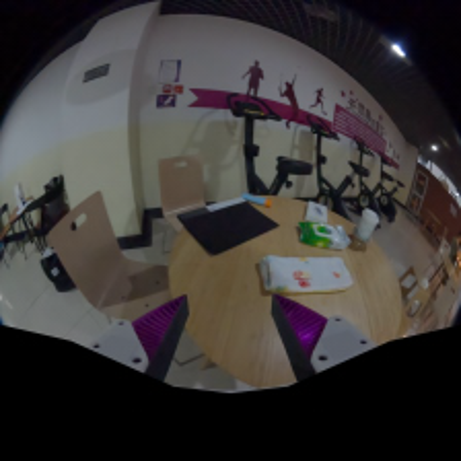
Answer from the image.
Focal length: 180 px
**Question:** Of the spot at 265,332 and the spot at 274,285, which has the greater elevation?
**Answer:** It's the spot at 274,285.

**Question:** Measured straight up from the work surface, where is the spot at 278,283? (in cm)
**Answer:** Its height is 2.8 cm.

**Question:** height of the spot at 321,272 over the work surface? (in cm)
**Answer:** It's 1.8 cm up.

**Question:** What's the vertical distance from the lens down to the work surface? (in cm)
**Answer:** It's 37.1 cm up.

